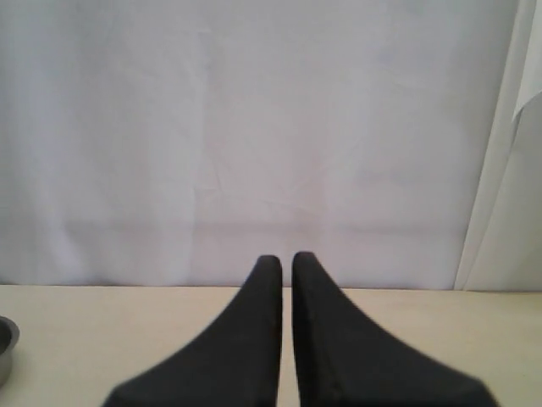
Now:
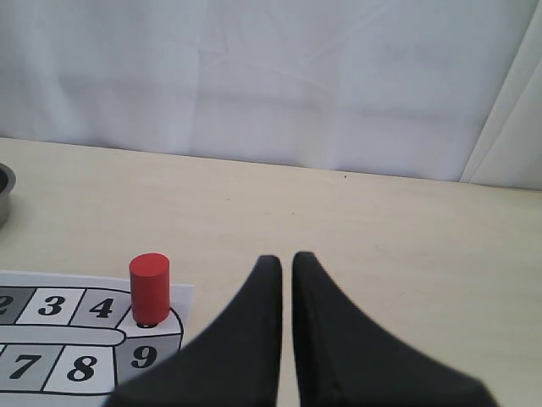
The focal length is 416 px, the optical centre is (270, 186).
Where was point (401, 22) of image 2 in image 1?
[373, 150]
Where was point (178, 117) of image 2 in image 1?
[175, 249]
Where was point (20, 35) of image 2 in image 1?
[28, 189]
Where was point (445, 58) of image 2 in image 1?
[418, 178]
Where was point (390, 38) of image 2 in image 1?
[365, 164]
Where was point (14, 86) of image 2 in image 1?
[20, 234]
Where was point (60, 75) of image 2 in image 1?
[64, 221]
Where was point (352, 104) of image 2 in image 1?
[339, 224]
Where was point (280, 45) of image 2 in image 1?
[267, 177]
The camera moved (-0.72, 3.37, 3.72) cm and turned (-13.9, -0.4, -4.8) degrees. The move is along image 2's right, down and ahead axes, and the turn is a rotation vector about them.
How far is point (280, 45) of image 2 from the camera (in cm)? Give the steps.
Same point in image 1: (267, 177)
Lens distortion: small
Corrected for the turn = (267, 177) rotated by (13.9, 0.4, 4.8) degrees = (275, 73)
Shift in y = 73 − 45 = 28 px
Pixels from centre = 73 − 186 = -113 px
Depth = (focal length × move down − pixels from centre × move ahead) ÷ shift = (416 × 3.37 − (-113) × 3.72) ÷ 28 = (1401.92 − (-420.36)) ÷ 28 = 1822.28 ÷ 28 = 65.1 cm
